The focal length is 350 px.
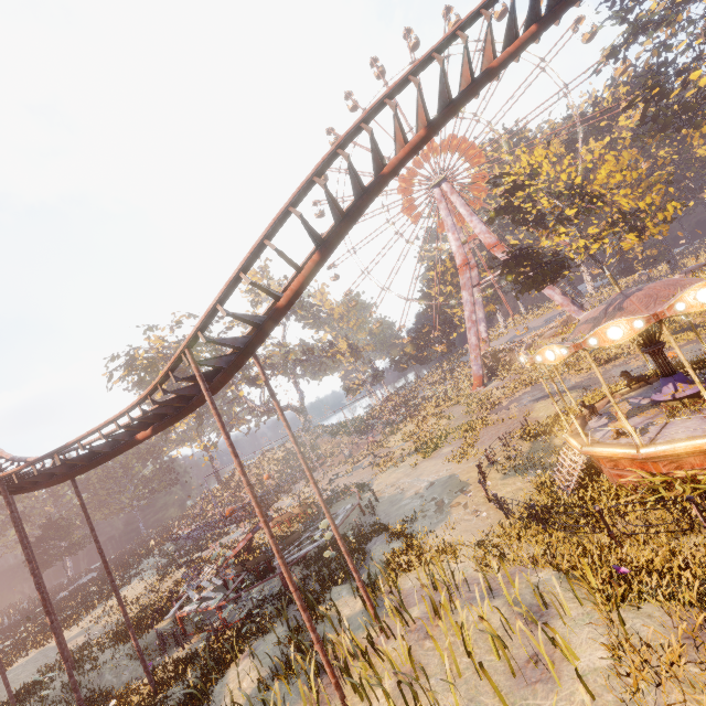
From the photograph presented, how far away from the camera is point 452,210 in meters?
50.9

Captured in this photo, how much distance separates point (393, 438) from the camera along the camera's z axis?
1641 inches

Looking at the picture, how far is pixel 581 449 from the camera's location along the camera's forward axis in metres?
12.3

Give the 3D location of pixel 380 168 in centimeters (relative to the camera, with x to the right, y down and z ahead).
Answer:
(72, -496, 947)

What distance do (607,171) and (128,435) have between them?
108 ft

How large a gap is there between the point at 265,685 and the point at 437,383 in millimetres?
62863

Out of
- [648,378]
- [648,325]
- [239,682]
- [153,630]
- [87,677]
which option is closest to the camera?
[648,325]

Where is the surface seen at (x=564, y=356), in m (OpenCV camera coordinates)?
(6.74, 0.12, 11.26)

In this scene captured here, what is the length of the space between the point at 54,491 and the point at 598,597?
277 feet

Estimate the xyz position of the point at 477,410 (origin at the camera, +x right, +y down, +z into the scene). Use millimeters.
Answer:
(12140, 5665, 34531)

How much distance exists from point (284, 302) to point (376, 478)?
2155 centimetres

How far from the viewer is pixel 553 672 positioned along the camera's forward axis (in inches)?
239

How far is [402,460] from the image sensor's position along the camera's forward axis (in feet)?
95.0

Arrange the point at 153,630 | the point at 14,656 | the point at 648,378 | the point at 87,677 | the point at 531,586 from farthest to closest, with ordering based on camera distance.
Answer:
the point at 14,656
the point at 153,630
the point at 87,677
the point at 648,378
the point at 531,586

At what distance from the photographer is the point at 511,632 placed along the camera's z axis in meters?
7.91

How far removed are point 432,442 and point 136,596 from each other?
24.4 metres

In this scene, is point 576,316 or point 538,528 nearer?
point 538,528

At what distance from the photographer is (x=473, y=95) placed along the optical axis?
9805 millimetres

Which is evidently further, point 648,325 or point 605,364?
point 605,364

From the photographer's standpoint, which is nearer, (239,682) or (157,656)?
(239,682)

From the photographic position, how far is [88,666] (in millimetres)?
16891

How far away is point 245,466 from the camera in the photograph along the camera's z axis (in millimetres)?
56625

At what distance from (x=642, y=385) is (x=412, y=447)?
1896 cm
